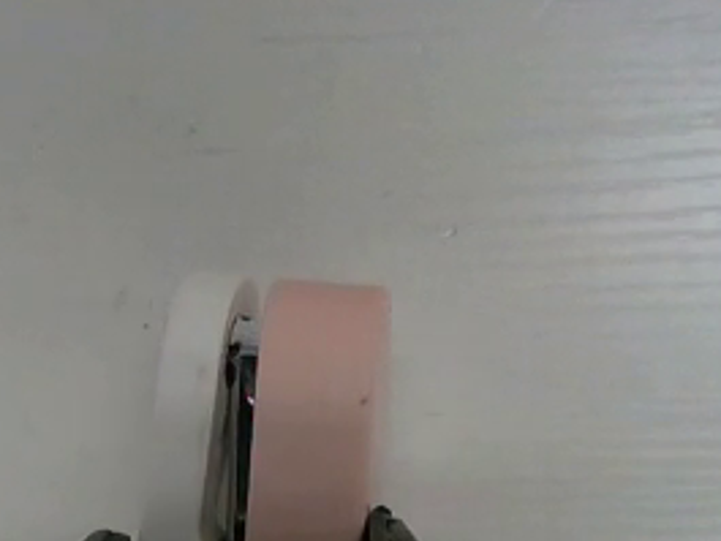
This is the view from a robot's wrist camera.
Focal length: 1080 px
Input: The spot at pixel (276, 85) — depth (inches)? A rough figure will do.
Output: 8 in.
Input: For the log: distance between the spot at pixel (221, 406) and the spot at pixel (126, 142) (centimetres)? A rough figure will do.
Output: 9 cm.
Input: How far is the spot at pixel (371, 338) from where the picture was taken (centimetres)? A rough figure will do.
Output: 14 cm.
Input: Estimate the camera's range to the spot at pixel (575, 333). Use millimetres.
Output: 190 mm.
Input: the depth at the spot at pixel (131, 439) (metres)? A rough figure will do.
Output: 0.20 m.
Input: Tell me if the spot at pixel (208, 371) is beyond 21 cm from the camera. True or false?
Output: False.
